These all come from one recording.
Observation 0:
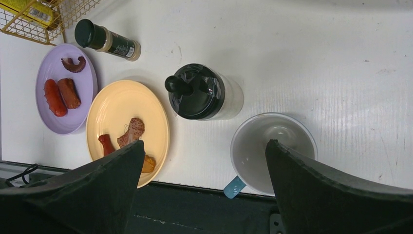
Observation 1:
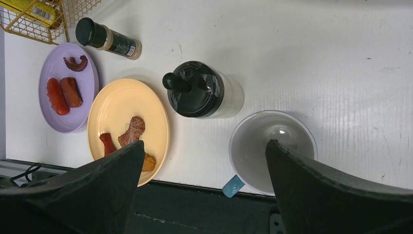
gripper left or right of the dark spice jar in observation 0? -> right
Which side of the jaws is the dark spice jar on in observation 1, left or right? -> left
